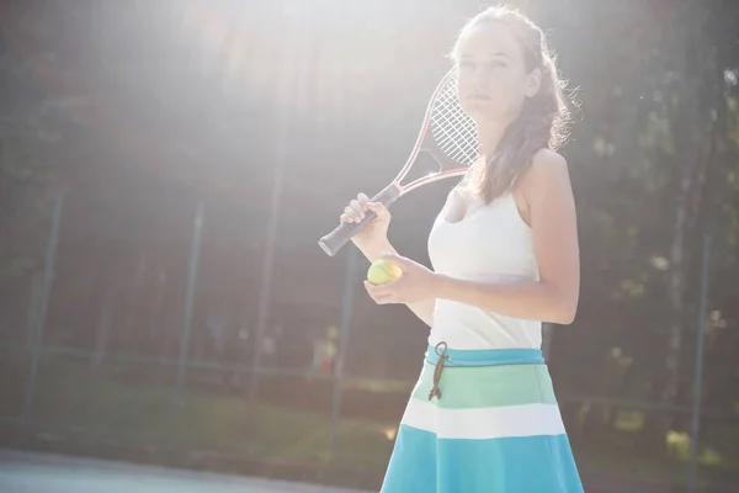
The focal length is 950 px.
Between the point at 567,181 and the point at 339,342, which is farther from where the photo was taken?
the point at 339,342

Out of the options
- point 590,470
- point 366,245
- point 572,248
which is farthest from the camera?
point 590,470

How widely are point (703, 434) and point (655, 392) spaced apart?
0.85 metres

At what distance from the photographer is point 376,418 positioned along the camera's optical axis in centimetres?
747

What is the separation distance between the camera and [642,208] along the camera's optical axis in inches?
307

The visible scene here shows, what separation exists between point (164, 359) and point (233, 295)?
36.8 inches

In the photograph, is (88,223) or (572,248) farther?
(88,223)

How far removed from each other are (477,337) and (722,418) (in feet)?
17.9

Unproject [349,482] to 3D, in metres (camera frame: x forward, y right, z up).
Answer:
(6.72, -0.14, -1.68)

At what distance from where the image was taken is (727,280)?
23.1ft

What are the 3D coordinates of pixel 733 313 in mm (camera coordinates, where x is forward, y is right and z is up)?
(7059, 2718, -501)

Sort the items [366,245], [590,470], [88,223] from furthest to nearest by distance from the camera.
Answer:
[88,223], [590,470], [366,245]

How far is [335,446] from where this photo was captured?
6.85m

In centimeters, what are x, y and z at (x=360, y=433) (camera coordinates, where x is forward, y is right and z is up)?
(730, -7, -144)

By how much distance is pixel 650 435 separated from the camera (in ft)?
23.1

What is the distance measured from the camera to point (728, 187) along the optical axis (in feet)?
25.8

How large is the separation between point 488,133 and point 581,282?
5.96 metres

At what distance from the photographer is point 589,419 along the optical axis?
7121 millimetres

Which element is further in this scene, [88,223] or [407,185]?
[88,223]

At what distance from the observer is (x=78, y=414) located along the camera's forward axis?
26.8 feet

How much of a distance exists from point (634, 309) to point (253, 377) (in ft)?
9.96

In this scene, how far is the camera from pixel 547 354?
7254 millimetres

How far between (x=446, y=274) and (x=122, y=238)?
716 centimetres
